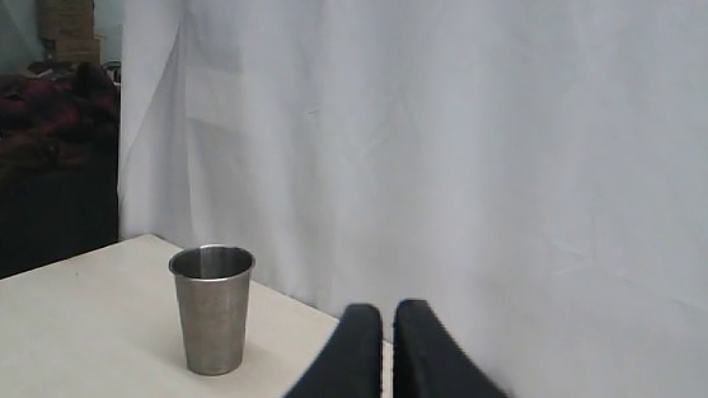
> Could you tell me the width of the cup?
about 2.8 inches
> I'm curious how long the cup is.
about 5.5 inches
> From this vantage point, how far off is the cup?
about 27.8 inches
